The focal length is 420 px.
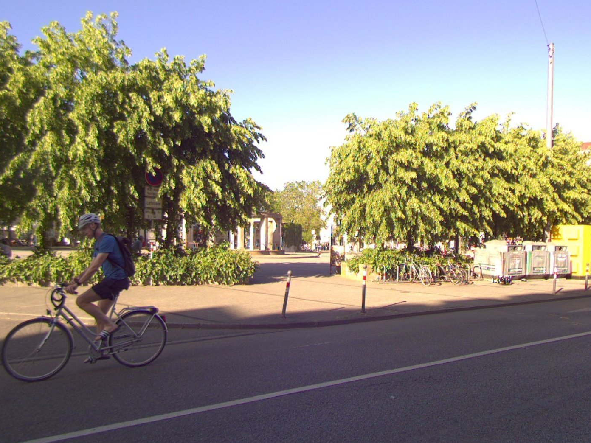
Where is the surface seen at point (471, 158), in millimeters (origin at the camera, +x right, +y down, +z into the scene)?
(6803, -2332, 16114)

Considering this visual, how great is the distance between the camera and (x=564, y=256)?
18463 mm

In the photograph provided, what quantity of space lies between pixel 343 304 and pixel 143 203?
730cm

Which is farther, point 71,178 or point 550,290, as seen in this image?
point 550,290

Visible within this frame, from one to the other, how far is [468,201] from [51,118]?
15.9 m

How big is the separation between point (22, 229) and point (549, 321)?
525 inches

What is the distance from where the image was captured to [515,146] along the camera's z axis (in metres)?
18.6

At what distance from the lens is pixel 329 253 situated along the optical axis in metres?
18.8

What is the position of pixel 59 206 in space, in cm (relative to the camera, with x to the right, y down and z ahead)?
(-658, -39, 1188)

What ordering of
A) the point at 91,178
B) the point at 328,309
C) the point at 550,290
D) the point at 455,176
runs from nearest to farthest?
the point at 328,309, the point at 91,178, the point at 550,290, the point at 455,176

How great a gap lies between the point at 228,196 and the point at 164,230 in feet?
9.10

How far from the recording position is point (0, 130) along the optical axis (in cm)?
1225

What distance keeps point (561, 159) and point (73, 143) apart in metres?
19.6

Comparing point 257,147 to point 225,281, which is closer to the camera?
point 225,281

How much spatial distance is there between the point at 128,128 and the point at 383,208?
1032 centimetres

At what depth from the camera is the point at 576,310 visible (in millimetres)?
9710

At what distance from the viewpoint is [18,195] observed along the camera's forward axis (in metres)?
12.5

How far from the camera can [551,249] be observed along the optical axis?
1818cm

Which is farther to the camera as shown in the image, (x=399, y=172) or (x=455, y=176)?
(x=455, y=176)

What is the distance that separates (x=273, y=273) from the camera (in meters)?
17.0

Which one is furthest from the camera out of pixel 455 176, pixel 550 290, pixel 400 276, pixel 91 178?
pixel 455 176

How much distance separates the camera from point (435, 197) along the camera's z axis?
629 inches

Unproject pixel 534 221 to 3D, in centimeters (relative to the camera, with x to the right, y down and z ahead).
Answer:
(1112, 2, 1914)
